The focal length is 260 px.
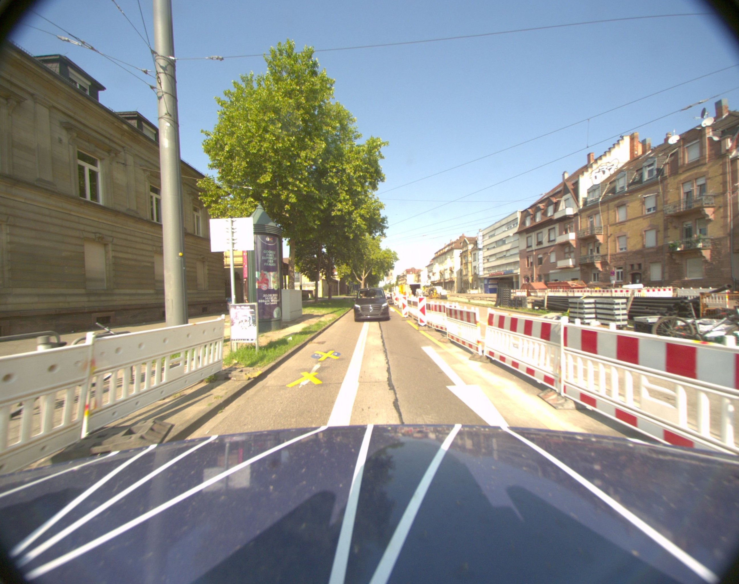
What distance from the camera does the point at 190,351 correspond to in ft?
12.6

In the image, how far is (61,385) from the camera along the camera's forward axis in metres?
2.22

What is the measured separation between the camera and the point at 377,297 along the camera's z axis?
1619 centimetres

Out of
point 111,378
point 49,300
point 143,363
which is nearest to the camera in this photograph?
point 111,378

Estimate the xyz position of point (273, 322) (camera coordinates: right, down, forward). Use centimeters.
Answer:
(-397, 113, 1060)

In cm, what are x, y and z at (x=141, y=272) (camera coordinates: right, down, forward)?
(-1198, -118, 1355)

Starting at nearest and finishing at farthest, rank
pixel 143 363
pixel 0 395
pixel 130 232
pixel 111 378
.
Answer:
pixel 0 395, pixel 111 378, pixel 143 363, pixel 130 232

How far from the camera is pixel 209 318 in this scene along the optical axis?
1653cm

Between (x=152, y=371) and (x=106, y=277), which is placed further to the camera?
(x=106, y=277)

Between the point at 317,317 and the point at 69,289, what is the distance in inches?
426

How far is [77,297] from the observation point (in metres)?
10.6

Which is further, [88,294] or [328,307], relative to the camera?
[328,307]

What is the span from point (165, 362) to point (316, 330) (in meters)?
7.50

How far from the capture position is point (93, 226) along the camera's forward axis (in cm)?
1131

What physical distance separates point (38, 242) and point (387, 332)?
13341mm

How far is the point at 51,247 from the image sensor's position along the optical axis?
32.2ft

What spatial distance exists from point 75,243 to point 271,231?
26.4ft

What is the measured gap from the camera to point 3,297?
852 centimetres

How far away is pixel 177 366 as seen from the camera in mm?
3609

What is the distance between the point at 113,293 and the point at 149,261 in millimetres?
2625

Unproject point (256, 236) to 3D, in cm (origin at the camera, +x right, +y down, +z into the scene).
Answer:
(-453, -230, 1026)

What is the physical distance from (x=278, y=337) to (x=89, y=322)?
846cm

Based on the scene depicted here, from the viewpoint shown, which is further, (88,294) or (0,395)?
(88,294)
